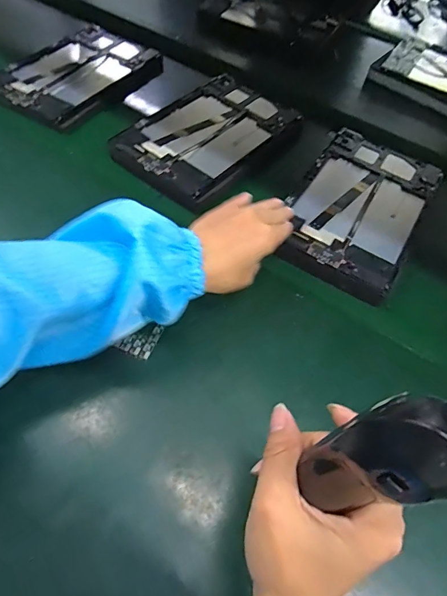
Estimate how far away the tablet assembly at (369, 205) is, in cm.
48.9
